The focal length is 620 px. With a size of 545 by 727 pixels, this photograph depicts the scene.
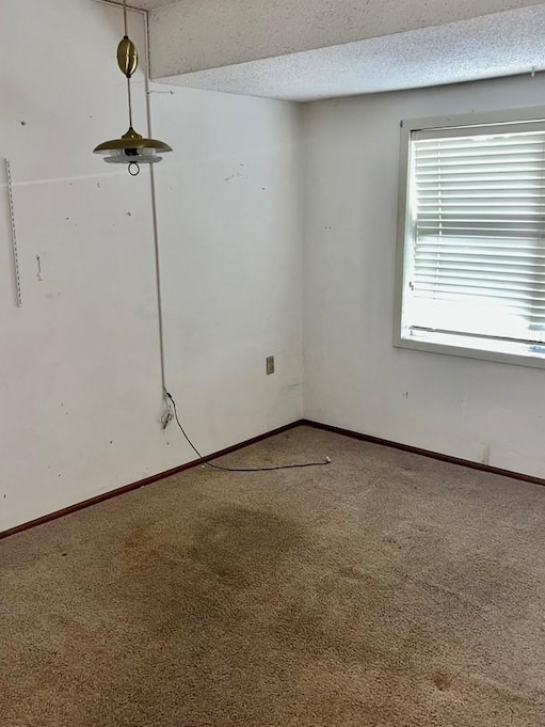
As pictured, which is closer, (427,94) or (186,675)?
(186,675)

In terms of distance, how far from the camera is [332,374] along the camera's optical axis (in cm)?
431

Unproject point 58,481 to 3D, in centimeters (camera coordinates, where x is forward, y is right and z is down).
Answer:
(313, -107, 59)

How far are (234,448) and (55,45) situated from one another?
96.8 inches

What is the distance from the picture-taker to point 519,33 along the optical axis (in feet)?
7.50

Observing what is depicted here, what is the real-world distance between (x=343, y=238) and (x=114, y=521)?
87.8 inches

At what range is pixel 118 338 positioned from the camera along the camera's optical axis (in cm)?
327

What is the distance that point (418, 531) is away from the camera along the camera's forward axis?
2972mm

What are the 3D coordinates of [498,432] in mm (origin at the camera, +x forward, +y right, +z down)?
(3584, 1298, 397)

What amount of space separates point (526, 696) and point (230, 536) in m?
1.40

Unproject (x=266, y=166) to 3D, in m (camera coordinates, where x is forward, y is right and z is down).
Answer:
(3.92, -0.04, -1.25)

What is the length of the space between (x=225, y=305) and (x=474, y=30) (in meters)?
2.07

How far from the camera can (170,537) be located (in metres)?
2.93

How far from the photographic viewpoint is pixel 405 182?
368 cm

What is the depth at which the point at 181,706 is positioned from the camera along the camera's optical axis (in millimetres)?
1937

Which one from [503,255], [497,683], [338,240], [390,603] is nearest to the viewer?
[497,683]

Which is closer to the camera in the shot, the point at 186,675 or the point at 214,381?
the point at 186,675

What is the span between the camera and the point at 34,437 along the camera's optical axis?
3.00 m

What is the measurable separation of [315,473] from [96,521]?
49.3 inches

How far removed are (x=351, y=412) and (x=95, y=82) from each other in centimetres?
253

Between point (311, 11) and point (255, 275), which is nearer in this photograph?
point (311, 11)

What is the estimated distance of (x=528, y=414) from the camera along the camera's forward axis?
3452 millimetres

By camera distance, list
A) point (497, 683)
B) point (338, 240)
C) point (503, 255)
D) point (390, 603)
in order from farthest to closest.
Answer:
point (338, 240)
point (503, 255)
point (390, 603)
point (497, 683)
